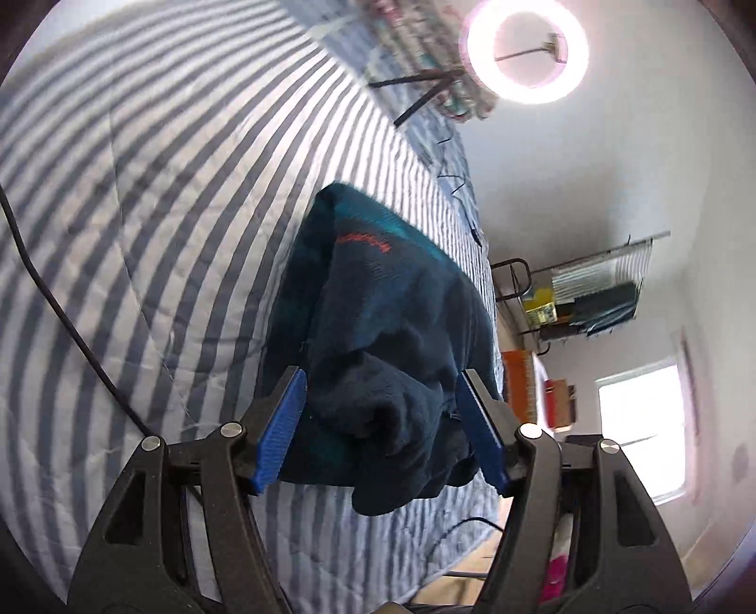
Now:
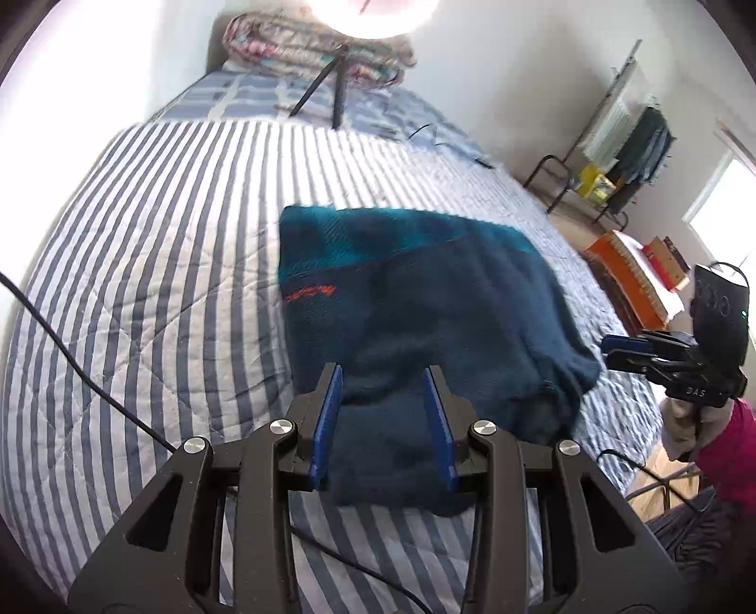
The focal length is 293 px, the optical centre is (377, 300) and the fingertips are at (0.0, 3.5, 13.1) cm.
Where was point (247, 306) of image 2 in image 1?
[255, 249]
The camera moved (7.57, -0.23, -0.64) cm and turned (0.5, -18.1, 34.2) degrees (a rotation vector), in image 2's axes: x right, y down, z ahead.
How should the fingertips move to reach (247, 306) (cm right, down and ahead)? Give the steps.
In image 1: (255, 249)
Lens distortion: small
With the camera's turn undone = (255, 249) rotated by (-0.5, 18.1, -34.2) degrees = (343, 301)
Disparity in x = 343 − 247 = 96 px
Pixels from centre = 343 − 377 = -34 px
Depth = (focal length × move right − pixels from centre × move ahead) / disparity = (293 × 7.57 − (-34) × (-0.64)) / 96 = (2218.01 − 21.76) / 96 = 2196.25 / 96 = 22.9 cm
Right of the camera ≈ -10.9 cm
Down from the camera ≈ 0.5 cm
Offset = (right, down, depth) − fingertips = (-10.9, 0.5, 22.9) − (0.0, 3.5, 13.1) = (-10.9, -3.0, 9.8) cm
Would closing now pinch that exact spot? no
